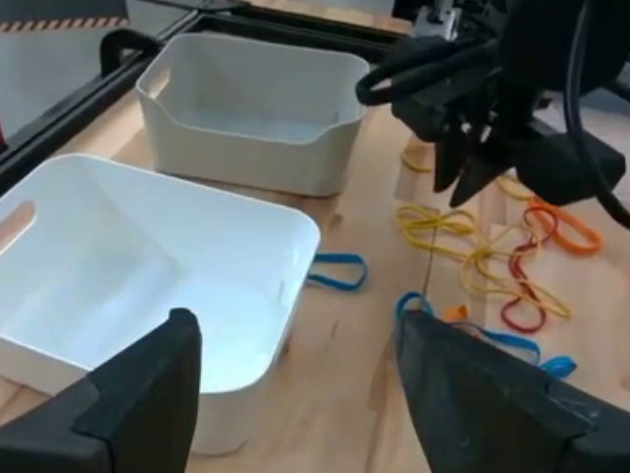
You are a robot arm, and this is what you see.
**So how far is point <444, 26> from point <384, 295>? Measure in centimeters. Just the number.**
51.4

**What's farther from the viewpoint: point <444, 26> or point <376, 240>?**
point <444, 26>

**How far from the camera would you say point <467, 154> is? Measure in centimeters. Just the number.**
40.6

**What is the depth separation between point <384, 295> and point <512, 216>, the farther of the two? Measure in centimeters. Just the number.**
9.2

